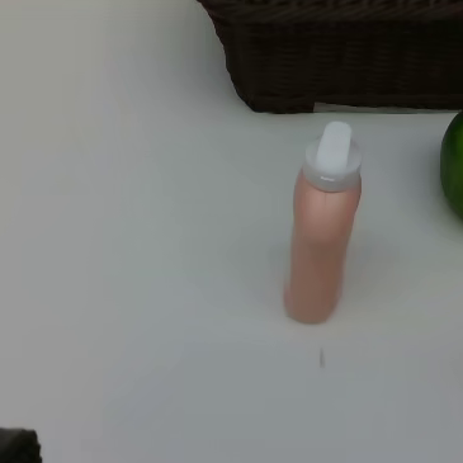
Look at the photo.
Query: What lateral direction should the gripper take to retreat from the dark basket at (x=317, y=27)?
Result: left
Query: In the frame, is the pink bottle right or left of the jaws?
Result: right
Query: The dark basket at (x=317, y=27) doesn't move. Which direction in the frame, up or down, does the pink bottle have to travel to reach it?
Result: up
